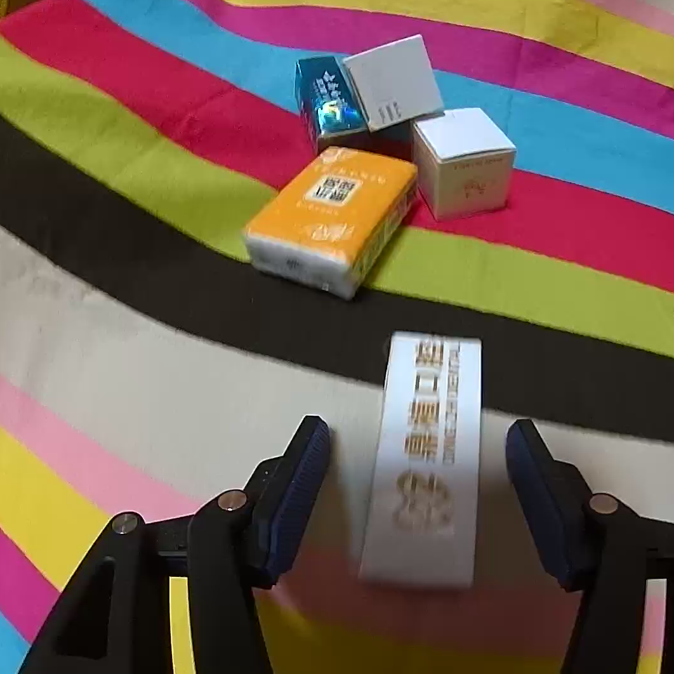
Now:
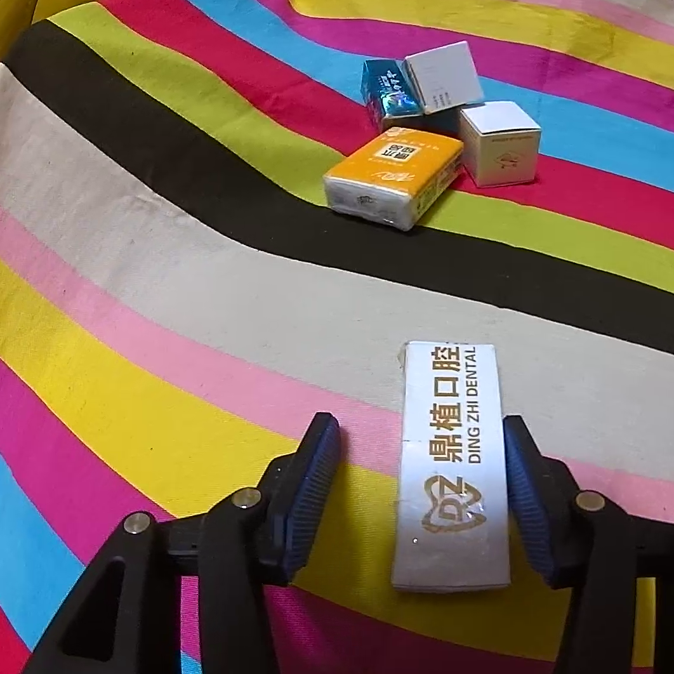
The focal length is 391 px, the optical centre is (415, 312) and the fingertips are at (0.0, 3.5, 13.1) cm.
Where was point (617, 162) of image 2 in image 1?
[601, 174]
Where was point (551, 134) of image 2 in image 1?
[524, 143]
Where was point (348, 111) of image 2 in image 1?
[278, 125]
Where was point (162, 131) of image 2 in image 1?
[56, 187]
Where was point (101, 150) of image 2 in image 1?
out of view
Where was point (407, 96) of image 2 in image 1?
[348, 104]
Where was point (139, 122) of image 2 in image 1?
[31, 178]
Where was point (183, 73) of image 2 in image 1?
[78, 105]
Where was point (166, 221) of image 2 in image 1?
[72, 301]
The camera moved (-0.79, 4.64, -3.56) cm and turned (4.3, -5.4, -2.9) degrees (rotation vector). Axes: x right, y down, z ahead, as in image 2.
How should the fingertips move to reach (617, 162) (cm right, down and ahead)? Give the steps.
Match in image 1: (601, 174)
Lens distortion: too large to triangulate
Depth: about 23.6 cm
Right of the camera: about 14.3 cm
Down from the camera: about -10.7 cm
Offset = (right, down, depth) - fingertips = (14.3, -10.7, 23.6) - (0.0, 3.5, 13.1) = (14.3, -14.2, 10.5) cm
Between the fingers? no
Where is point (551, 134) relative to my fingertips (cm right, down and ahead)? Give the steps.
Match in image 1: (524, 143)
Lens distortion: too large to triangulate
Depth: about 25.1 cm
Right of the camera: about 9.9 cm
Down from the camera: about -12.9 cm
Offset = (right, down, depth) - fingertips = (9.9, -12.9, 25.1) - (0.0, 3.5, 13.1) = (9.9, -16.4, 12.0) cm
Between the fingers? no
